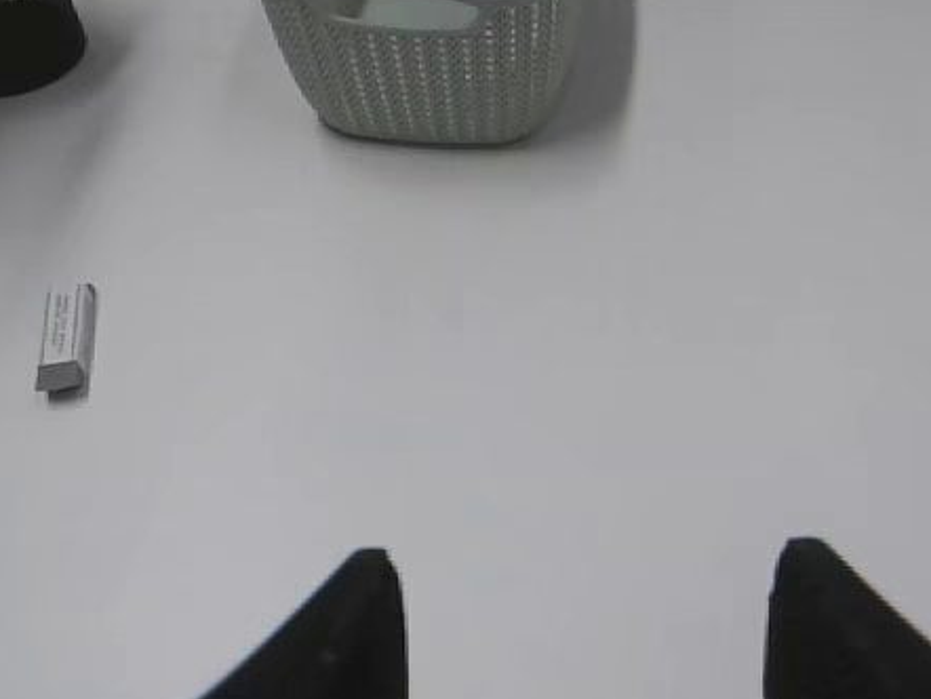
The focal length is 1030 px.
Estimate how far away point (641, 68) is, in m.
0.557
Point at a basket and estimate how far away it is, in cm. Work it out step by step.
Pixel: (420, 32)
Endpoints: (279, 43), (569, 43)
Apparent span = 569 − 279 = 290 px
Actual span ≈ 13.4 cm
Distance from the camera = focal length × actual span / apparent span = 1030 × 13.4 / 290 = 47.6 cm
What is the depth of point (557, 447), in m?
0.405
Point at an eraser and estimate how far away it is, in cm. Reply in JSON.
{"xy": [66, 335], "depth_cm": 42.2}
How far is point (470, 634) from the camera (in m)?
0.355
